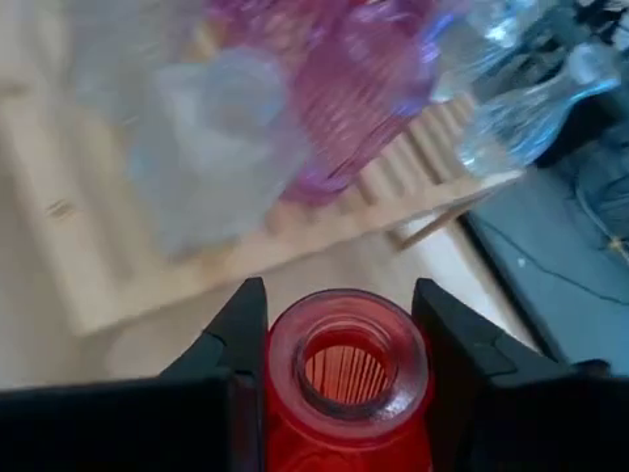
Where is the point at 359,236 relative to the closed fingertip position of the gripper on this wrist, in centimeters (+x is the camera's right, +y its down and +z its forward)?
(2.0, -1.7, 15.8)

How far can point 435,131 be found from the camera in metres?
0.358

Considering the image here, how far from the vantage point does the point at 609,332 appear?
7.253 feet

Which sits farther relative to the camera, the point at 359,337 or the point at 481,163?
the point at 481,163

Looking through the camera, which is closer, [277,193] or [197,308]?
[277,193]

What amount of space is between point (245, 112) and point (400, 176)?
16.0 centimetres

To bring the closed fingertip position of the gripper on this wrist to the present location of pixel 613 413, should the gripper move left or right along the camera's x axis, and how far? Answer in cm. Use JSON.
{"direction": "right", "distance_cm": 2.3}

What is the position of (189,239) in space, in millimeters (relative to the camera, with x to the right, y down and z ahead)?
(-60, 2, 201)

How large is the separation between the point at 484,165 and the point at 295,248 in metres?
0.208

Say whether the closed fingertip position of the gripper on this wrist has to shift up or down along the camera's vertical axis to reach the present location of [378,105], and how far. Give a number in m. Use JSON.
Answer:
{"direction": "up", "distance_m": 0.086}

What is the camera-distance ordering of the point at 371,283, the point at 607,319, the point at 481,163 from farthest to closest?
the point at 607,319 > the point at 371,283 > the point at 481,163

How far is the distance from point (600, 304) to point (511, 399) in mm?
2712

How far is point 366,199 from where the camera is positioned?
0.282 meters

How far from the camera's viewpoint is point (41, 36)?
22.6cm

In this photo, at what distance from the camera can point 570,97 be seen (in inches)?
13.00

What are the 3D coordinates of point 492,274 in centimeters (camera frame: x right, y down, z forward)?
(23.5, 5.1, 56.5)

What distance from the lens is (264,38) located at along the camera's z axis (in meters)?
0.263

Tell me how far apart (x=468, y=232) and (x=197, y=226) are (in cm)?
47.0

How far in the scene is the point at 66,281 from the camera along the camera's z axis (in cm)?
18.0

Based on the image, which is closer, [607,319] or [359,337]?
[359,337]

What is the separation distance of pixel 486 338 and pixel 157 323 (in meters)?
0.318

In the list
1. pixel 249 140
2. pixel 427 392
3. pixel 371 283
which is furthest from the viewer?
pixel 371 283

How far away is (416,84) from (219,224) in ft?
0.402

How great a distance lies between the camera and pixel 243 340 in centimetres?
7.0

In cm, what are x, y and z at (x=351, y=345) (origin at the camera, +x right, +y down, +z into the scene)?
(0.7, 2.1, 8.3)

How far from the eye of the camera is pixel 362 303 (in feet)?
0.280

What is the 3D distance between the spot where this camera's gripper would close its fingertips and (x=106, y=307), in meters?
0.122
